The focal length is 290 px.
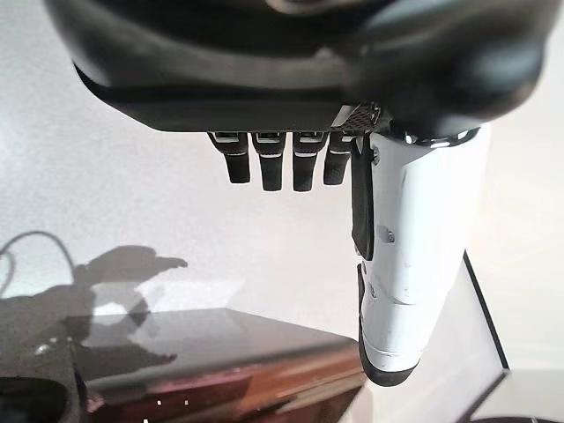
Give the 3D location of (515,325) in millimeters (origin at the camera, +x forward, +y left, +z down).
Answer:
(1325, -1051, 550)

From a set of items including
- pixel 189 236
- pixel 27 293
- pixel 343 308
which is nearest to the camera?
pixel 27 293

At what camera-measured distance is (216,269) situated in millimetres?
601

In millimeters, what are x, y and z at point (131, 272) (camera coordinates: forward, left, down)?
(498, 274, 114)

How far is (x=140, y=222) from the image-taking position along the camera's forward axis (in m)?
0.533

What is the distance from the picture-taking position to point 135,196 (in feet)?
1.777

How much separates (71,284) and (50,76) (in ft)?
1.216

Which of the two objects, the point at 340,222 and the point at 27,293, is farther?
the point at 340,222

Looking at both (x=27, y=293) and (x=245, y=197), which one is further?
(x=245, y=197)

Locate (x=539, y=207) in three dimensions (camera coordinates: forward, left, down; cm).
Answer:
(115.5, -101.3, 0.1)

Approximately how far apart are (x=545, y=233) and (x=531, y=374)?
2.150 ft

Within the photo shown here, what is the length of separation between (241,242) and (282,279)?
141mm

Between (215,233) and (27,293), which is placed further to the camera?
(215,233)

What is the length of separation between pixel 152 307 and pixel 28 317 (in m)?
0.165

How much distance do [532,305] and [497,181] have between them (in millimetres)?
592

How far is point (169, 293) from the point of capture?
527mm

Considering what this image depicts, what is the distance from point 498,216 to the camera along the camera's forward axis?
123.1 cm

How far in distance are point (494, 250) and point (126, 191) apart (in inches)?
57.13

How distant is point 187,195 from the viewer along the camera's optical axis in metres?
0.610

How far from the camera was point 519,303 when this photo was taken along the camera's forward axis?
1294 mm

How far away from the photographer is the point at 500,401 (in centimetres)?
113.6

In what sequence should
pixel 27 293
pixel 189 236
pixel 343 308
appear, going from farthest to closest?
pixel 343 308 > pixel 189 236 > pixel 27 293

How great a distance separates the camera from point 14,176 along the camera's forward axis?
43.2 cm
